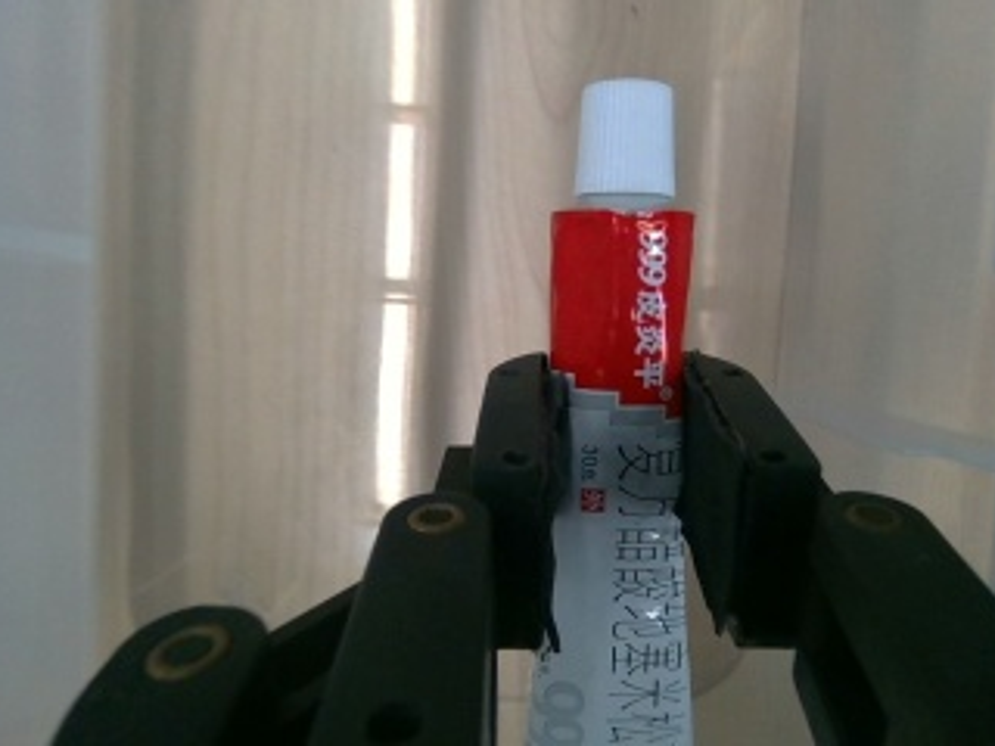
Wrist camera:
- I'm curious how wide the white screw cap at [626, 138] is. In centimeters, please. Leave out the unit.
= 1.3
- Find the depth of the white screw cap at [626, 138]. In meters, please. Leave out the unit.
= 0.092
